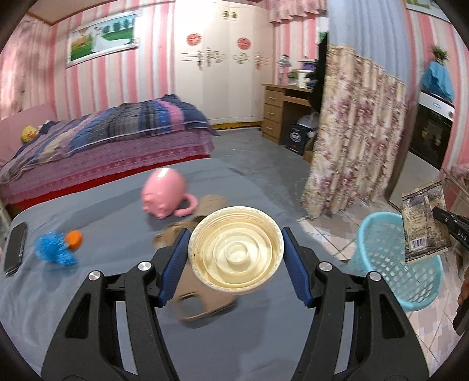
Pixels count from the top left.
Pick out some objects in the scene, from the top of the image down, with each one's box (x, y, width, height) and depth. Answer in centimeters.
- white wardrobe: [174, 0, 99, 124], 206.1 cm
- floral curtain: [301, 44, 105, 174], 71.5 cm
- wooden desk: [262, 84, 50, 61], 189.5 cm
- brown cardboard piece: [303, 139, 11, 25], 178.0 cm
- pink piggy bank: [142, 167, 56, 52], 29.8 cm
- brown cardboard piece: [152, 195, 84, 127], 18.9 cm

